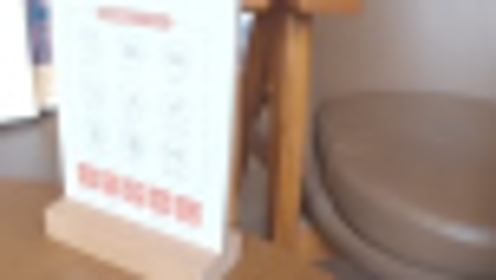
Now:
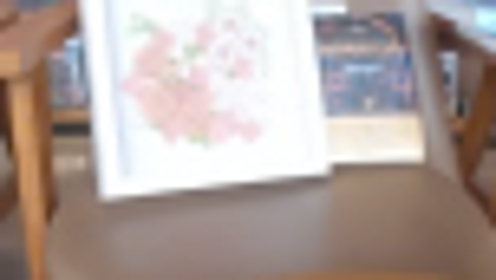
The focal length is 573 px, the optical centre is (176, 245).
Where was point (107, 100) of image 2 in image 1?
out of view
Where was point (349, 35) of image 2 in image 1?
out of view
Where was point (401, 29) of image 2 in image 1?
out of view
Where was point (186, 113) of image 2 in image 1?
out of view
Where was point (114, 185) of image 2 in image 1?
out of view
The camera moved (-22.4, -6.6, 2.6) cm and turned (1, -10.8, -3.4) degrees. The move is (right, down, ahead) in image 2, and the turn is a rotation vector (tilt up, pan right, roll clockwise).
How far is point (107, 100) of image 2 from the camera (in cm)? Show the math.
Match in image 1: out of view, so can't triangulate
Depth by eye ~ 63.4 cm
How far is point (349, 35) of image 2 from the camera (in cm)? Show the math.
Match in image 1: out of view, so can't triangulate
Depth by eye ~ 72.8 cm
